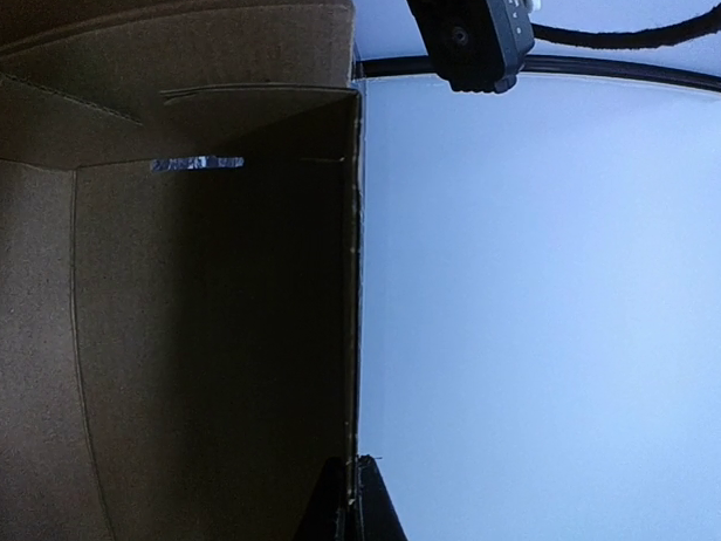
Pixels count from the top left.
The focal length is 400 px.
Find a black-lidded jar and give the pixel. Not found.
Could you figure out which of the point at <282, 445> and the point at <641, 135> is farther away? The point at <641, 135>.
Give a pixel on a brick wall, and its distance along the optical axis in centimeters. No brick wall in view.
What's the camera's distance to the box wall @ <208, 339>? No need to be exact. 15cm.
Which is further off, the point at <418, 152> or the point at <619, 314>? The point at <418, 152>.
